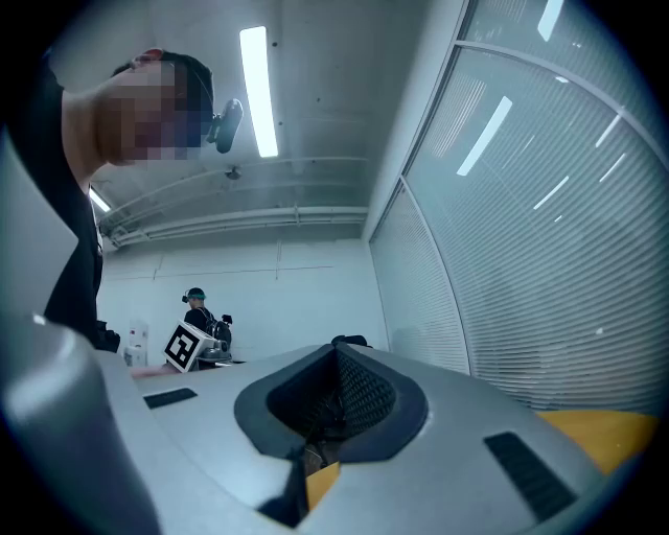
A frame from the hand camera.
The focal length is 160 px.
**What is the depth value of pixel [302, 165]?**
Approx. 2114 millimeters

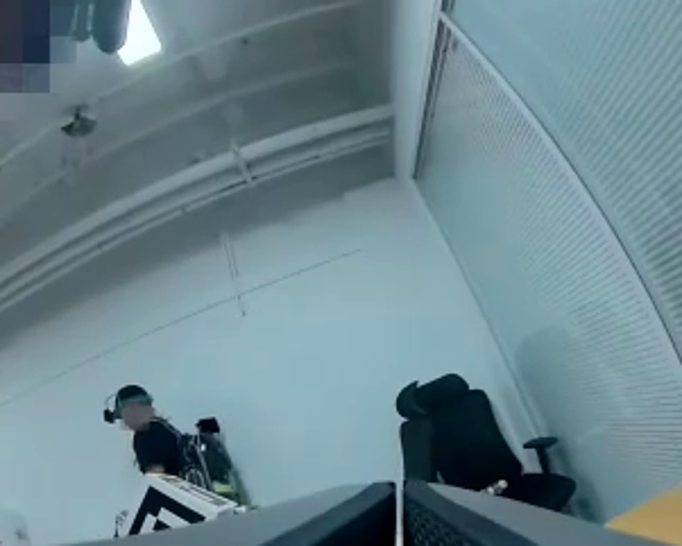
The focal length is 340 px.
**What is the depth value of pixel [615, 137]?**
Approx. 661 millimeters

